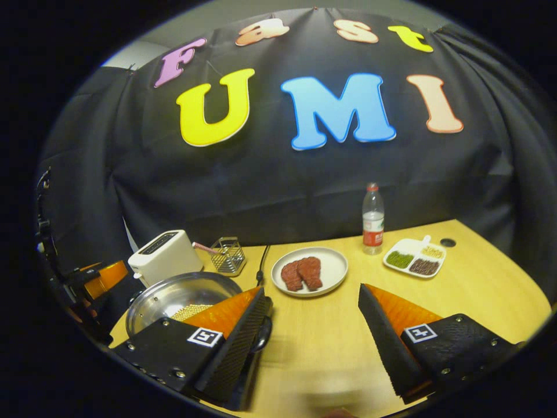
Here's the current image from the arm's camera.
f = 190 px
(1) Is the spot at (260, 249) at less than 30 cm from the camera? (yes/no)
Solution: No
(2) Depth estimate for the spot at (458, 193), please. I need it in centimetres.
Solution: About 43.9 cm
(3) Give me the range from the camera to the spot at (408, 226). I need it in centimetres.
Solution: About 54.2 cm
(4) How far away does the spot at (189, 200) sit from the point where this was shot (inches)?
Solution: About 26.8 in
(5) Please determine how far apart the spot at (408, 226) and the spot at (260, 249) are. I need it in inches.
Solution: About 21.4 in
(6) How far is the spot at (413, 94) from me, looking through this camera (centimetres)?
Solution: About 39.6 cm
